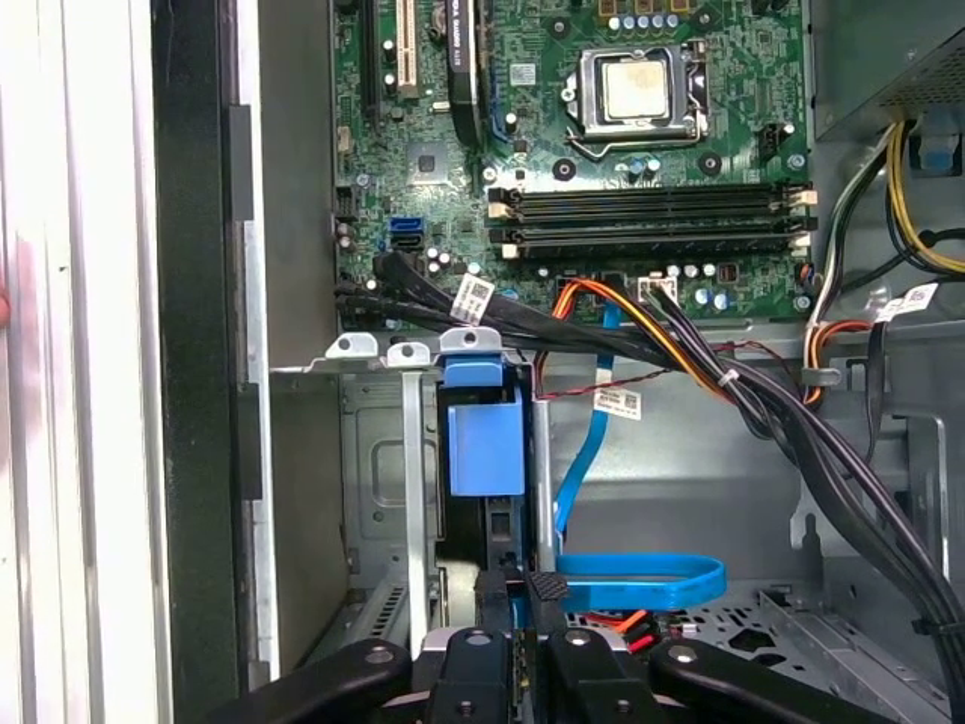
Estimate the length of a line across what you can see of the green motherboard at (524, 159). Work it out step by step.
Physical size: about 24.3 cm
Edges: (338, 159), (807, 159)
Size in pixels = 807 - 338 = 469 px
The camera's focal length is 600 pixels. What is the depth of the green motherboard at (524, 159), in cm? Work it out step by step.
Depth = focal length * physical size / size in pixels = 600 * 24.3 / 469 = 31.1 cm
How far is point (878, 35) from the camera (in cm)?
26.0
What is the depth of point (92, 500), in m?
0.343
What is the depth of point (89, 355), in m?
0.343
